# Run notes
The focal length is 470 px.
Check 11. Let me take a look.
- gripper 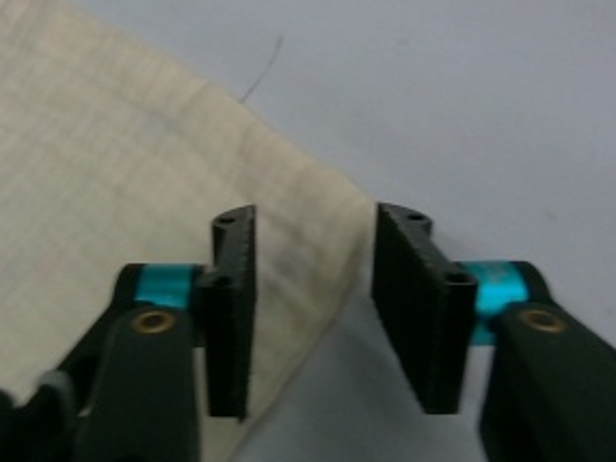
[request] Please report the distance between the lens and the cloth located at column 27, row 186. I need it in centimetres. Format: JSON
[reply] {"value_cm": 13.2}
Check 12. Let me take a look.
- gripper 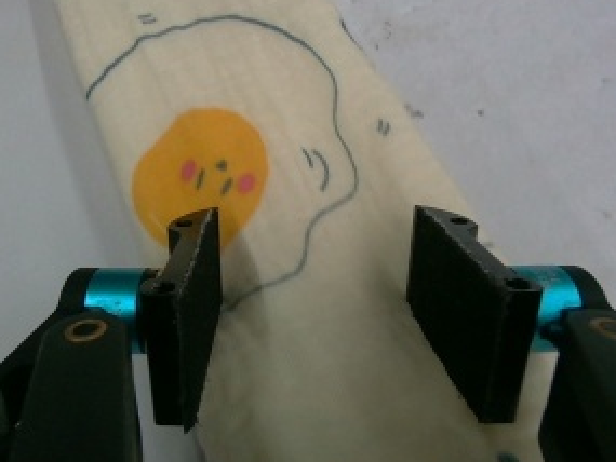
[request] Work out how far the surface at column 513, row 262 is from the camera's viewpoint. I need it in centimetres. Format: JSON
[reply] {"value_cm": 11.8}
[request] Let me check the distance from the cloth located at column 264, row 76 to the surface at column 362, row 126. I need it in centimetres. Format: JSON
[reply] {"value_cm": 3.0}
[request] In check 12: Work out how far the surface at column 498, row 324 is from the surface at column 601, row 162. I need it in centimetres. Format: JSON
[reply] {"value_cm": 8.6}
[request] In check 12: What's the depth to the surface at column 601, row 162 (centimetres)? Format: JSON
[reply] {"value_cm": 13.0}
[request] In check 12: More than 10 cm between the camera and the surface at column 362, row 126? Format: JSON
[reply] {"value": true}
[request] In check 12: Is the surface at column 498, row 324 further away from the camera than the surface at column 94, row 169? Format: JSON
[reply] {"value": false}
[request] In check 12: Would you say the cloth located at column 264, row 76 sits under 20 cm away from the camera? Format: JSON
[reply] {"value": true}
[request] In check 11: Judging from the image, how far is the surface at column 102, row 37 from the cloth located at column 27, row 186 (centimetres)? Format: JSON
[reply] {"value_cm": 5.7}
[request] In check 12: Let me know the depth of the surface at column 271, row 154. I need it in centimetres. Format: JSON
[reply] {"value_cm": 10.7}
